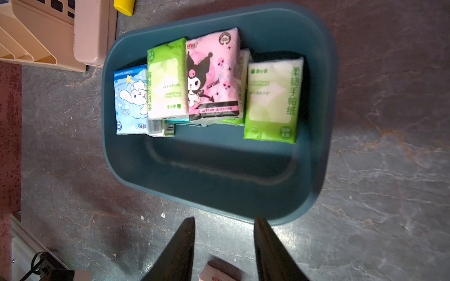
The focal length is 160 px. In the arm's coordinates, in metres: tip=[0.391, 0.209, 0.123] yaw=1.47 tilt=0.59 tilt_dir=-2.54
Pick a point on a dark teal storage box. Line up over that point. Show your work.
Dark teal storage box: at (241, 179)
Spot straight below the gripper: (256, 181)
Error right in the picture ≈ -0.018 m
Error up in the picture ≈ 0.000 m
Picture right, in the arm's axes = (cos(yaw), sin(yaw)) = (cos(1.47), sin(1.47)) = (0.101, 0.995)
Picture up, in the arm's axes = (-sin(yaw), cos(yaw)) = (-0.995, 0.101)
Move = error right · picture right + error up · picture up = -0.018 · (0.101, 0.995) + 0.000 · (-0.995, 0.101) = (-0.002, -0.018) m
New position = tip + move = (0.391, 0.209) + (-0.002, -0.018) = (0.389, 0.191) m
Length of the move = √((-0.002)² + (-0.018)²) = 0.018 m
Lined up to begin with (within 0.02 m)? 0.018 < 0.02, so yes
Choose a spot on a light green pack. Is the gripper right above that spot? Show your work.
Light green pack: at (274, 76)
Spot straight below the gripper: (256, 181)
Error right in the picture ≈ 0.022 m
Error up in the picture ≈ 0.104 m
Picture right, in the arm's axes = (cos(yaw), sin(yaw)) = (cos(1.47), sin(1.47)) = (0.101, 0.995)
Picture up, in the arm's axes = (-sin(yaw), cos(yaw)) = (-0.995, 0.101)
Move = error right · picture right + error up · picture up = 0.022 · (0.101, 0.995) + 0.104 · (-0.995, 0.101) = (-0.101, 0.032) m
New position = tip + move = (0.391, 0.209) + (-0.101, 0.032) = (0.290, 0.241) m
Length of the move = √((-0.101)² + 0.032²) = 0.106 m
Lined up (within 0.02 m)? 0.106 ≥ 0.02, so no
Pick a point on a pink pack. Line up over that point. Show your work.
Pink pack: at (211, 51)
Spot straight below the gripper: (256, 181)
Error right in the picture ≈ -0.030 m
Error up in the picture ≈ 0.123 m
Picture right, in the arm's axes = (cos(yaw), sin(yaw)) = (cos(1.47), sin(1.47)) = (0.101, 0.995)
Picture up, in the arm's axes = (-sin(yaw), cos(yaw)) = (-0.995, 0.101)
Move = error right · picture right + error up · picture up = -0.030 · (0.101, 0.995) + 0.123 · (-0.995, 0.101) = (-0.125, -0.017) m
New position = tip + move = (0.391, 0.209) + (-0.125, -0.017) = (0.266, 0.192) m
Length of the move = √((-0.125)² + (-0.017)²) = 0.126 m
Lined up to begin with (within 0.02 m)? 0.126 ≥ 0.02, so no
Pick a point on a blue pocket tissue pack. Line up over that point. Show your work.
Blue pocket tissue pack: at (130, 79)
Spot straight below the gripper: (256, 181)
Error right in the picture ≈ -0.135 m
Error up in the picture ≈ 0.111 m
Picture right, in the arm's axes = (cos(yaw), sin(yaw)) = (cos(1.47), sin(1.47)) = (0.101, 0.995)
Picture up, in the arm's axes = (-sin(yaw), cos(yaw)) = (-0.995, 0.101)
Move = error right · picture right + error up · picture up = -0.135 · (0.101, 0.995) + 0.111 · (-0.995, 0.101) = (-0.124, -0.123) m
New position = tip + move = (0.391, 0.209) + (-0.124, -0.123) = (0.267, 0.086) m
Length of the move = √((-0.124)² + (-0.123)²) = 0.175 m
Lined up to begin with (within 0.02 m)? 0.175 ≥ 0.02, so no
